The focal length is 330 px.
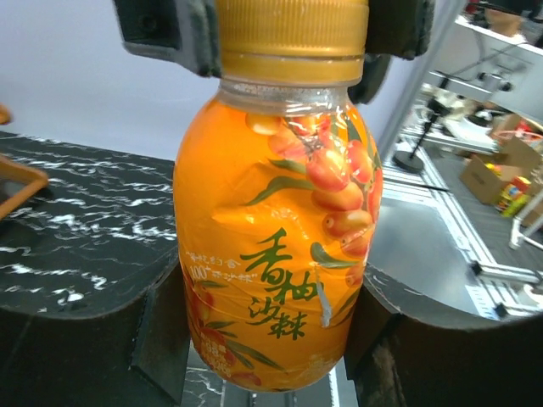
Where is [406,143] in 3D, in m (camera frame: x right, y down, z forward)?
(0.482, -0.227, 1.185)

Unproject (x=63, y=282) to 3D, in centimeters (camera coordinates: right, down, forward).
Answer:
(-34.6, 12.6, 54.1)

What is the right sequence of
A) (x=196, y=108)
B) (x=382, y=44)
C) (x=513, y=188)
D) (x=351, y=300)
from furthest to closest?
(x=513, y=188), (x=196, y=108), (x=351, y=300), (x=382, y=44)

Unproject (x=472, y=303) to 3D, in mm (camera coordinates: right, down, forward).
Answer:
(426, 208, 699)

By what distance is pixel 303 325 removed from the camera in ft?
0.309

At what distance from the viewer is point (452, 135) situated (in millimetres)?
1306

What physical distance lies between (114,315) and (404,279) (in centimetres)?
72.9

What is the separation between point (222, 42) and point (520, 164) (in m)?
3.318

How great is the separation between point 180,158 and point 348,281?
5.8cm

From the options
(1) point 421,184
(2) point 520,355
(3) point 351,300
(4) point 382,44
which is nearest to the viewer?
(2) point 520,355

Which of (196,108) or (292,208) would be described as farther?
(196,108)

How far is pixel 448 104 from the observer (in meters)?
0.985

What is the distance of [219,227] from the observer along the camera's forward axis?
8.2cm

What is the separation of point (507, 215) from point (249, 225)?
3158mm

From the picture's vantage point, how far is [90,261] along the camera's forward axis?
0.582m

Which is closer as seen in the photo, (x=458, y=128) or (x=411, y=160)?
(x=411, y=160)

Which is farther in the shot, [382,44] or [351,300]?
[351,300]

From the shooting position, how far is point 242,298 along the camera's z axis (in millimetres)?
89

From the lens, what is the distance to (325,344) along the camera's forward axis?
0.101 m

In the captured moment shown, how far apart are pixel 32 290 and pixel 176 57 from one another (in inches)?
23.41

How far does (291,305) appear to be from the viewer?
9.0 centimetres

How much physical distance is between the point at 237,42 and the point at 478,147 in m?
1.498

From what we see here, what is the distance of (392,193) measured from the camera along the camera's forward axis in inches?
37.70
